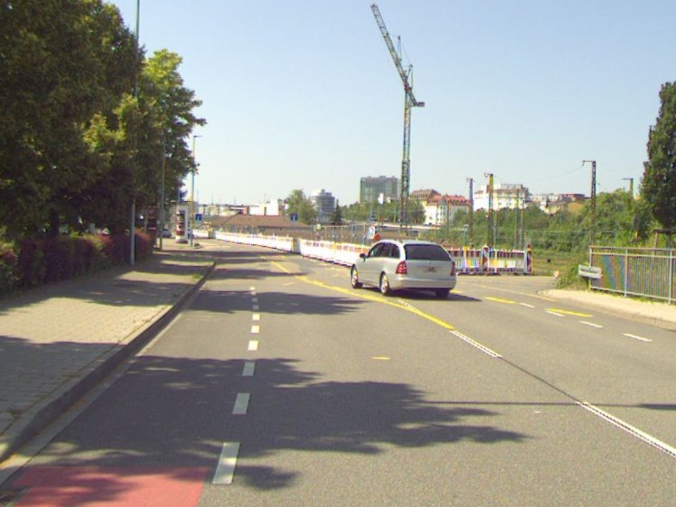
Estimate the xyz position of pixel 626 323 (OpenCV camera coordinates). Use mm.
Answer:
(5175, 1213, 15483)

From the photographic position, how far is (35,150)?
1892 centimetres

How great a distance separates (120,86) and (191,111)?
31576 millimetres

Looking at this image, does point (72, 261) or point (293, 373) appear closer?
point (293, 373)

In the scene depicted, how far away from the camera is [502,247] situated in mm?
38025

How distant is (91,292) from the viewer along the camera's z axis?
16.2 meters

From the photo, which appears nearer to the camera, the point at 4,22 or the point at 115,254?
the point at 4,22

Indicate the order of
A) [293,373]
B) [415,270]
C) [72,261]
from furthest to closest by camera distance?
1. [72,261]
2. [415,270]
3. [293,373]

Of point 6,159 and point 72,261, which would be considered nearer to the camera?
point 6,159

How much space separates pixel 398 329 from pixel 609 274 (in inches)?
532

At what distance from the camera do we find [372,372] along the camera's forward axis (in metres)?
8.89

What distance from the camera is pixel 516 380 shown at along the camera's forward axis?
889 centimetres

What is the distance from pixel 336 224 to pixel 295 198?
2133cm

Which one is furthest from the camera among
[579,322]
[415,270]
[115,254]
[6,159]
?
[115,254]

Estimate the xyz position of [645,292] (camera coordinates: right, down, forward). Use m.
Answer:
(8.12, 0.99, 22.78)

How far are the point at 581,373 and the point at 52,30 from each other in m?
13.8

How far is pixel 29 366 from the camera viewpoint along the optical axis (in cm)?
824

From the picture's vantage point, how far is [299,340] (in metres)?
11.6

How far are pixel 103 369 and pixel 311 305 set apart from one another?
26.1 ft

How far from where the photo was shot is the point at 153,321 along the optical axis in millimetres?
13490

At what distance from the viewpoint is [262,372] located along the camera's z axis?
9.08 m

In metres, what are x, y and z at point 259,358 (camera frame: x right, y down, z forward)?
(-0.92, 1.17, 9.98)

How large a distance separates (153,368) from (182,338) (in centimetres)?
261
